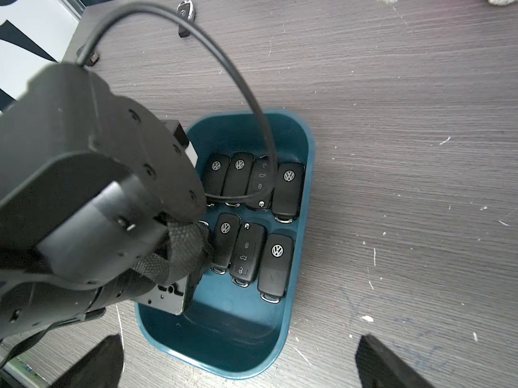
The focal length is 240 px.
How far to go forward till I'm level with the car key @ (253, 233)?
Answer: 17.5 cm
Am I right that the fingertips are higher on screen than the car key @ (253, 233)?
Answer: no
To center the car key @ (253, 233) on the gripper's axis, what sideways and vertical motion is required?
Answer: 0.5 cm to the right / 6.0 cm down
